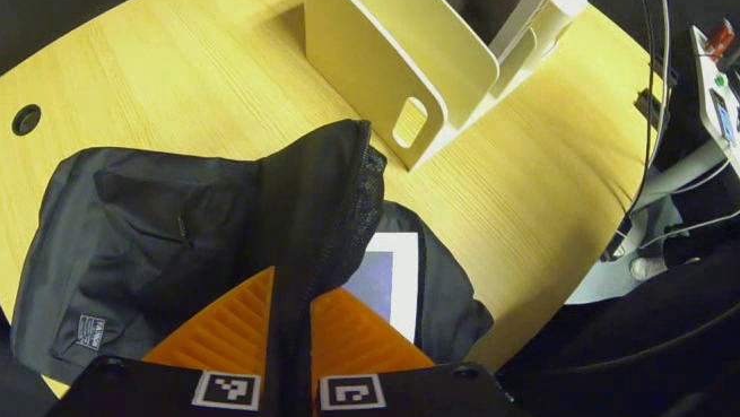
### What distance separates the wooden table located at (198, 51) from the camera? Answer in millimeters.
403

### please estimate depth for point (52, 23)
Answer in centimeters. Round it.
31

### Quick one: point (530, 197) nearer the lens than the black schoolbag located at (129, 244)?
no

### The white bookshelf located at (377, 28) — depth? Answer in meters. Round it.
0.27

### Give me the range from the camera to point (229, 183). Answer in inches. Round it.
13

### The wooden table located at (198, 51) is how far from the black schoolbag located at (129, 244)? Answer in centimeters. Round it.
31

